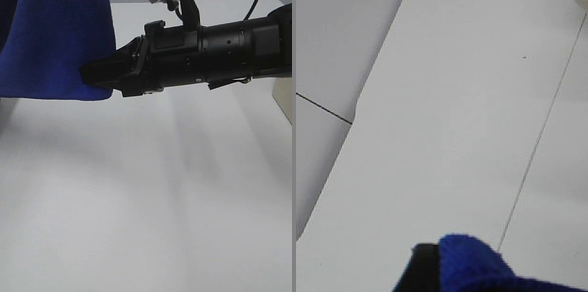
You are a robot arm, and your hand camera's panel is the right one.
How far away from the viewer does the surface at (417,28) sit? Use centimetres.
115.8 cm
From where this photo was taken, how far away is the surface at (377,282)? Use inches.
34.7 in
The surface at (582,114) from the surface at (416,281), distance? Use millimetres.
675 mm
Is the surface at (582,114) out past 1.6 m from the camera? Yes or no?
no
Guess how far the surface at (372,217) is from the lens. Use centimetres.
97.3 cm
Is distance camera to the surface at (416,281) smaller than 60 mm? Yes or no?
no
